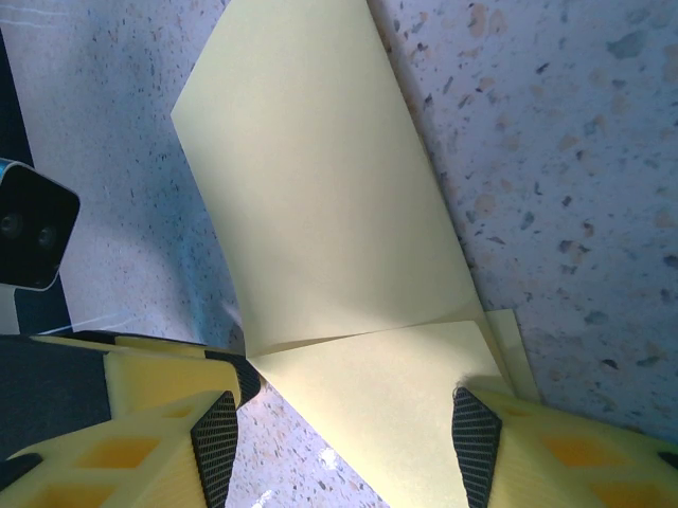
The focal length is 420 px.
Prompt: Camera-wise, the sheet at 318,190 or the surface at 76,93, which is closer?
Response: The sheet at 318,190, it seems.

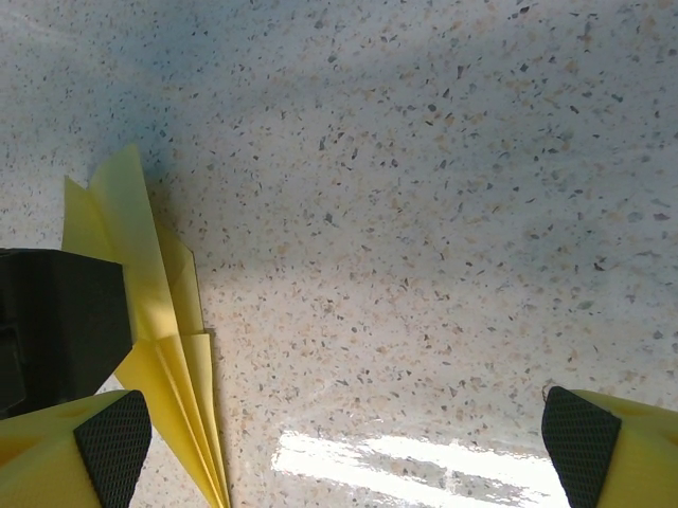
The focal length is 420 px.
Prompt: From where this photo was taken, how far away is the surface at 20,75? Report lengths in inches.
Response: It's about 11.1 inches away.

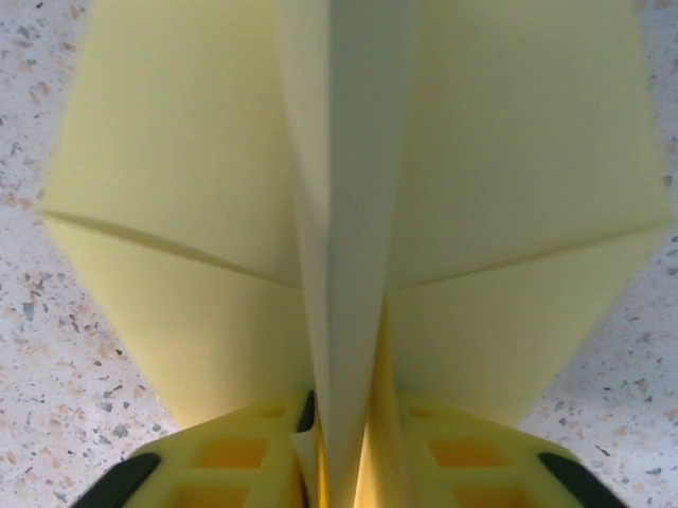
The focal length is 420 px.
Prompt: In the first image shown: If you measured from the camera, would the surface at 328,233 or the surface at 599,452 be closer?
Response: Pretty sure it's the surface at 599,452.

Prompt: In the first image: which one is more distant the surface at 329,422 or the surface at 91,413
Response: The more distant is the surface at 329,422.

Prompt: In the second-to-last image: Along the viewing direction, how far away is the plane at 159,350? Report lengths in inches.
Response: About 8.0 inches from the camera.

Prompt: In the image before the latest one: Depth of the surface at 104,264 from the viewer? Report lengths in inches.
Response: It's roughly 6.2 inches from the lens.

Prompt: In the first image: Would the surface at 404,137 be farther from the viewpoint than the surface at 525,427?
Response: Yep

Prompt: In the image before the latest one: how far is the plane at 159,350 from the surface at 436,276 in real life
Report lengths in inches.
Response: Straight line: 5.4 inches.

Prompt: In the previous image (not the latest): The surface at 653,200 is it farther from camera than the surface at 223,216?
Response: Nope

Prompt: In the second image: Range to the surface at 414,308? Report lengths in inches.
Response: Somewhere near 6.2 inches.

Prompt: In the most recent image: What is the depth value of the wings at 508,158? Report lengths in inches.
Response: Maybe 3.2 inches.

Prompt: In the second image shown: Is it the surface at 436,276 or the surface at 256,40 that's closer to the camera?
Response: Looks like the surface at 436,276.

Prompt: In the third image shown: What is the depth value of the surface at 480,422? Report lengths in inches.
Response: Roughly 2.9 inches from the viewpoint.

